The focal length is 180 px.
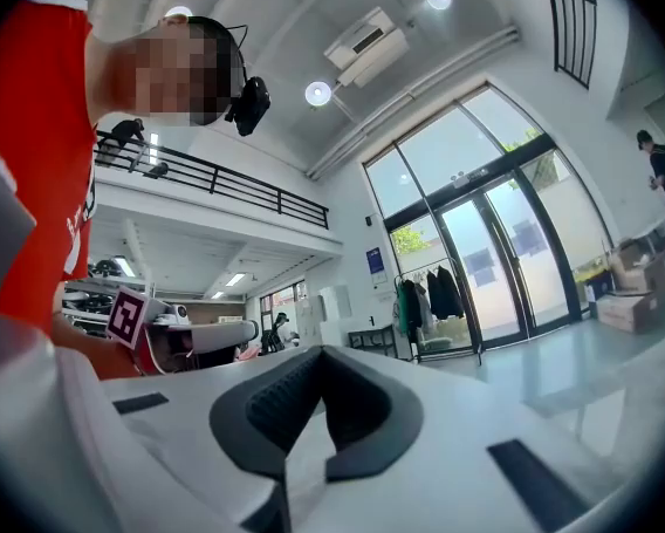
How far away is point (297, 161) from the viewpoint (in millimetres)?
3562

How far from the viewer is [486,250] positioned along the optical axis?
2009mm

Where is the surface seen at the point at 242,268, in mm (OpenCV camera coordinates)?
(-2024, 72, 3734)

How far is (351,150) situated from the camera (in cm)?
321.3

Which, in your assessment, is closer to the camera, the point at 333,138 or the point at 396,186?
the point at 396,186

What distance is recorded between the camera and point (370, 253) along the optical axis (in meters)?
2.964

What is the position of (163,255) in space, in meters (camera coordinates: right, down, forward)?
(-3.108, -0.139, 2.481)

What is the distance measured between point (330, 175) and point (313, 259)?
2.038m

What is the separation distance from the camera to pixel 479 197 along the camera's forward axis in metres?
2.059

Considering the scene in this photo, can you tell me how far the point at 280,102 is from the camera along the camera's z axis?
9.009 feet

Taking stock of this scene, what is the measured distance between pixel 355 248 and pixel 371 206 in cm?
82.1

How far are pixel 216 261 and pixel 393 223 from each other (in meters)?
3.512

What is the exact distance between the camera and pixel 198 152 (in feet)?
6.802

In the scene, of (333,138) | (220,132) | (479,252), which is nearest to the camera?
(479,252)

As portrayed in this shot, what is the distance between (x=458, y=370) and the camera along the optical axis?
1646 mm

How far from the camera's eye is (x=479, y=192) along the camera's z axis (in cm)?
203.5

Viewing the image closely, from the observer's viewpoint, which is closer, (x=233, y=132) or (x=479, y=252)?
(x=479, y=252)

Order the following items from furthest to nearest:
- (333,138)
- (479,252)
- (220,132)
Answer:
1. (333,138)
2. (220,132)
3. (479,252)

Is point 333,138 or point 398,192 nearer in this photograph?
point 398,192

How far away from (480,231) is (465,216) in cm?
32.1

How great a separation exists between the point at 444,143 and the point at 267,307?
6.199 meters

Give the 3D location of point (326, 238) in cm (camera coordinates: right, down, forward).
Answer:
(-11.5, -50.4, 313.1)

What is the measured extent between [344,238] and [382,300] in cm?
137.4
